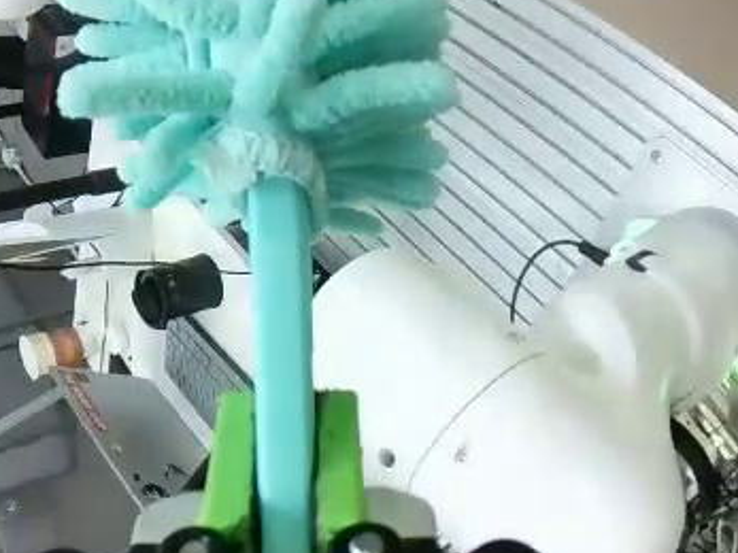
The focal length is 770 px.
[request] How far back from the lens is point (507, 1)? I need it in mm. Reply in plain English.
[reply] The depth of point (507, 1) is 727 millimeters.
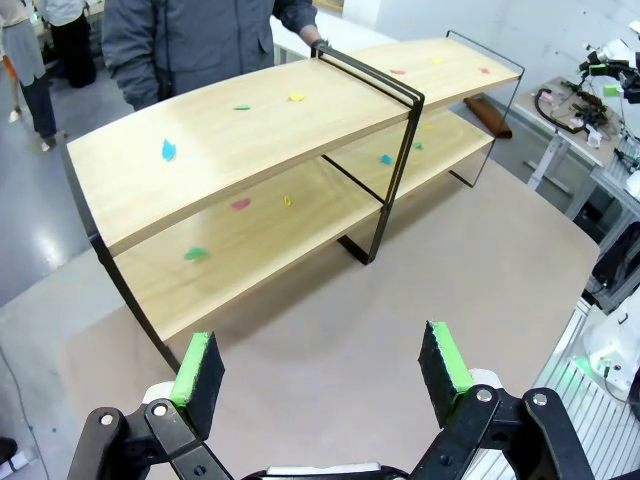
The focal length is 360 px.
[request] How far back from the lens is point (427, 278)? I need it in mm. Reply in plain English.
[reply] The depth of point (427, 278) is 696 millimeters.
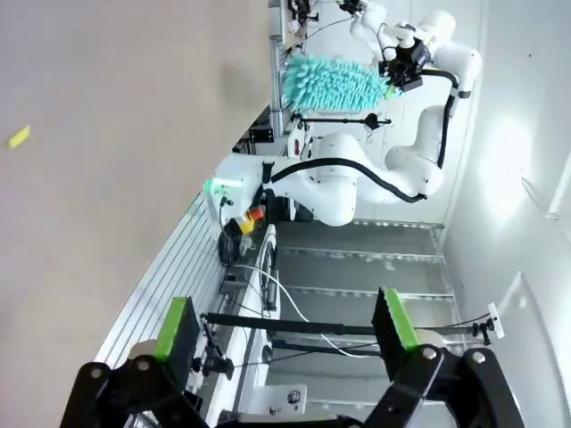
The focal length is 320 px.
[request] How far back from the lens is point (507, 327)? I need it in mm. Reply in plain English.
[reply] The depth of point (507, 327) is 1910 millimeters.
